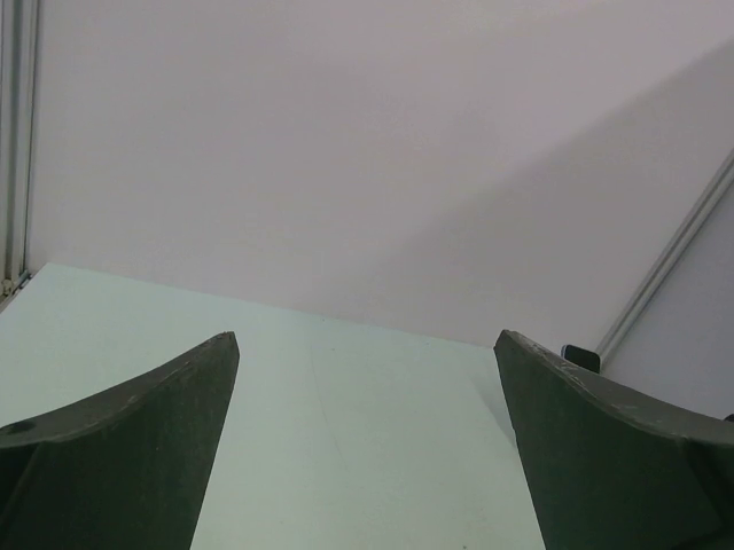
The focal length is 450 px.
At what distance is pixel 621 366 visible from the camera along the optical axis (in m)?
1.05

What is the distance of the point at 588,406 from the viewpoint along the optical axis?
8.6 cm

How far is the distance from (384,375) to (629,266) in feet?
2.02

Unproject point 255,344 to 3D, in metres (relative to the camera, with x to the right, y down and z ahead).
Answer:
(-0.184, 0.105, 0.713)

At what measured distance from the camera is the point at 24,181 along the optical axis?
63.4cm

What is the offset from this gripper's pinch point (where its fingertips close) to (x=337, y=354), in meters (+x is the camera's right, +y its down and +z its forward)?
(-0.055, 0.113, 0.624)

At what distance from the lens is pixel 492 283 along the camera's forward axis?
3.017 ft

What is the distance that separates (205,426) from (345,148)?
2.150ft

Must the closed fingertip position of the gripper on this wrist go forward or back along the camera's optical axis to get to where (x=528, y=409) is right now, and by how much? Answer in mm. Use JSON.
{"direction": "back", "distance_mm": 30}

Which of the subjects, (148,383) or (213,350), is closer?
(148,383)

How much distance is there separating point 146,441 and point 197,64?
66.3 cm

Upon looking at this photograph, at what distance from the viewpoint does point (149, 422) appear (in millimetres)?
91

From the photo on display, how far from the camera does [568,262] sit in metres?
0.94

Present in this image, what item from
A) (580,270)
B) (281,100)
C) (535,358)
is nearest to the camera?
(535,358)

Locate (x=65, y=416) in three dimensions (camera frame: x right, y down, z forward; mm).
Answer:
(-56, 25, 81)

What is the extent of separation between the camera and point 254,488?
0.49 m

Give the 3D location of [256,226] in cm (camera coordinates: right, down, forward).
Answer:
(-19.3, -8.8, 75.5)

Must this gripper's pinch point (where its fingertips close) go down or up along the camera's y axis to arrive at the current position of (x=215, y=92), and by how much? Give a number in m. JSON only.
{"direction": "up", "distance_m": 0.289}

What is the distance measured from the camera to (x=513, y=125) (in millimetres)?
766

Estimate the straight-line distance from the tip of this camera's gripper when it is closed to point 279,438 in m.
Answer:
0.47

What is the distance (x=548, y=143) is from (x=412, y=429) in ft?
1.80

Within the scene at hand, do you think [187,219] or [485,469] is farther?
[187,219]

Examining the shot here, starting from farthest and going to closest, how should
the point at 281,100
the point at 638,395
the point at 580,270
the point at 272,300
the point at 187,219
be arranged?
the point at 580,270 → the point at 272,300 → the point at 187,219 → the point at 281,100 → the point at 638,395

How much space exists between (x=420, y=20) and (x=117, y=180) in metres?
0.51

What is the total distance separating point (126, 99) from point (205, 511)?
21.71 inches

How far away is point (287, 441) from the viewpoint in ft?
1.85

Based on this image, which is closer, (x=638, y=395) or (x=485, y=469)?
(x=638, y=395)
